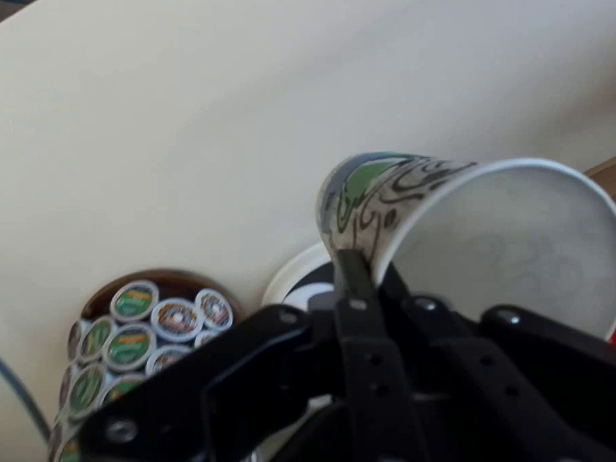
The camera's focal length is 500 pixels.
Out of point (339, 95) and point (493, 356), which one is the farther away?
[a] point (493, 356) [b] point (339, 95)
b
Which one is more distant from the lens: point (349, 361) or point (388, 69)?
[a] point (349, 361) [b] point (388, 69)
b
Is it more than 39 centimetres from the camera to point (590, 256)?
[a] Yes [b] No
b
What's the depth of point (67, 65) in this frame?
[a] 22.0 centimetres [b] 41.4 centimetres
b
